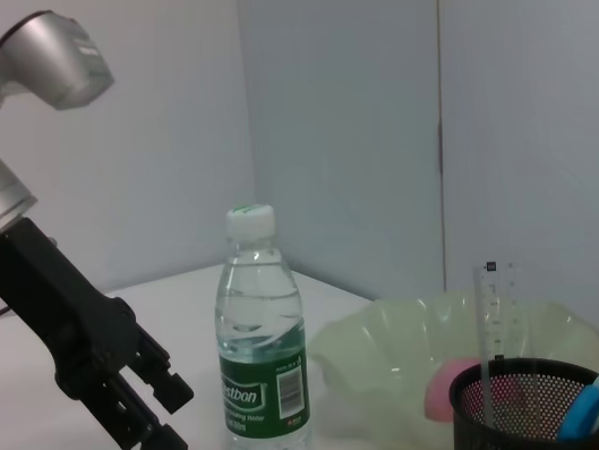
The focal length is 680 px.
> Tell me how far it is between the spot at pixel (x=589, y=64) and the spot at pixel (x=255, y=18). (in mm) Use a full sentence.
In the real scene, the spot at pixel (x=589, y=64) and the spot at pixel (x=255, y=18) are separated by 496 millimetres, point to point.
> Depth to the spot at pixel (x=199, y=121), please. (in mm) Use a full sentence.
The spot at pixel (x=199, y=121) lies at roughly 919 millimetres from the camera.
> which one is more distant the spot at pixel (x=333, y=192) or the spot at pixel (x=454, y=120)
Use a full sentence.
Of the spot at pixel (x=333, y=192) and the spot at pixel (x=454, y=120), the one with the larger depth is the spot at pixel (x=333, y=192).
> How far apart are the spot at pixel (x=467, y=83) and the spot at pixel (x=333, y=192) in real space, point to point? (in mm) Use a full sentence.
Going straight from the spot at pixel (x=467, y=83) to the spot at pixel (x=333, y=192) covers 255 millimetres.
